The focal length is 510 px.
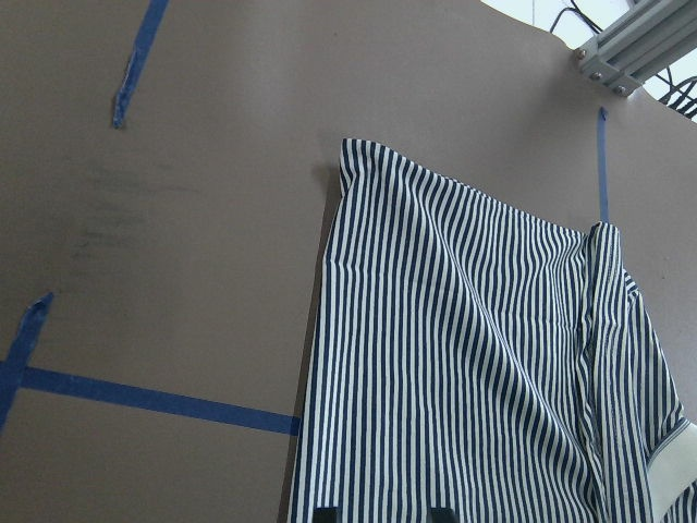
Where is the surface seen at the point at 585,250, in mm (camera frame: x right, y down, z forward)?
(200, -12, 428)

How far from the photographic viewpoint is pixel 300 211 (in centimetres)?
33.1

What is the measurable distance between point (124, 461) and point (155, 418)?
0.077ft

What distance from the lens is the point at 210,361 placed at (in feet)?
0.92

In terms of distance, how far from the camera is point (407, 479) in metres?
0.30

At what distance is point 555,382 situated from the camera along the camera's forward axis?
372mm

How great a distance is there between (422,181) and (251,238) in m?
0.13

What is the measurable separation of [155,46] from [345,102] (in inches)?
5.23

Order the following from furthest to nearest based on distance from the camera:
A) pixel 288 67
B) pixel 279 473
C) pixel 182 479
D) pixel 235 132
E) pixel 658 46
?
pixel 658 46 > pixel 288 67 > pixel 235 132 > pixel 279 473 > pixel 182 479

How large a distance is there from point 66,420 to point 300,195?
0.18 meters

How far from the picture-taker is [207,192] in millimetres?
307

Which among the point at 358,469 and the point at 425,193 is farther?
the point at 425,193

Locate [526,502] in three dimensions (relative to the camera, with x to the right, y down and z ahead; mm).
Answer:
(115, 155, 329)

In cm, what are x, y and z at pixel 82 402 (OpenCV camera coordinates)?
(-13.1, 6.8, 24.8)

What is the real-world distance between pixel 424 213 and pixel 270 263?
11.7 centimetres

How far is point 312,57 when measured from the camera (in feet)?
1.22

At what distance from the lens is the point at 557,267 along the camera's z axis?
1.342ft

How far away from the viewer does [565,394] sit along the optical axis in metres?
0.37

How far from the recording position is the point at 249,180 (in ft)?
1.06

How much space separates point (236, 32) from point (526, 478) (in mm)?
361

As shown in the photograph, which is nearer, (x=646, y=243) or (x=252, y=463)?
(x=252, y=463)

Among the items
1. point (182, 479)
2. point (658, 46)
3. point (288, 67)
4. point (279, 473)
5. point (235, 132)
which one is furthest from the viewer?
point (658, 46)

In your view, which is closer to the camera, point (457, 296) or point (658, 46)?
point (457, 296)
